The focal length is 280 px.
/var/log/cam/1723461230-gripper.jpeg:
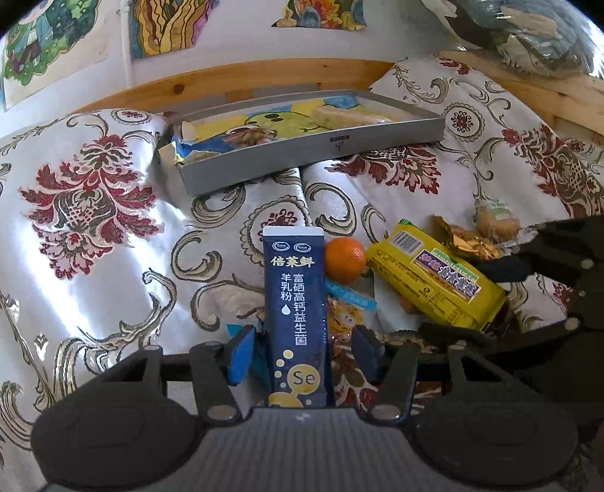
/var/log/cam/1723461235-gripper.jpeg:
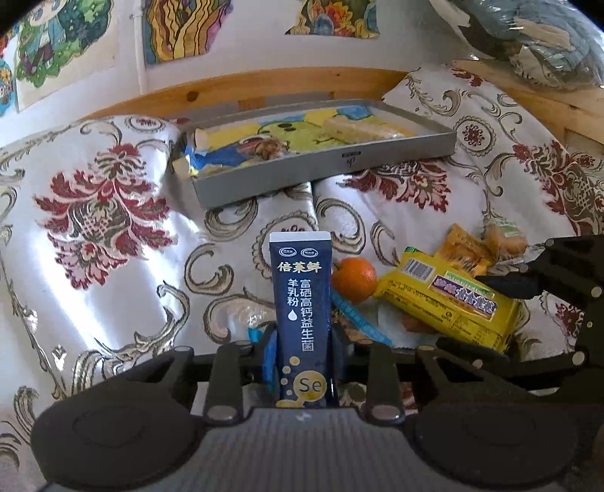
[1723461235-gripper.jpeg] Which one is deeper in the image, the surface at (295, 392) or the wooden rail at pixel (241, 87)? wooden rail at pixel (241, 87)
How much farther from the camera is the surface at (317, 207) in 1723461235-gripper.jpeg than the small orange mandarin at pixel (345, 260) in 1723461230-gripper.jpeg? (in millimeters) 85
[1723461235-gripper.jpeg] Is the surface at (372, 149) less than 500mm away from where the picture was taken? yes
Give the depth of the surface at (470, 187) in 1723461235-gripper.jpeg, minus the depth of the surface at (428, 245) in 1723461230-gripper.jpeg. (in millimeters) 103
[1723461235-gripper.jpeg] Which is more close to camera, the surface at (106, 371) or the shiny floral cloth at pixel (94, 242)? surface at (106, 371)
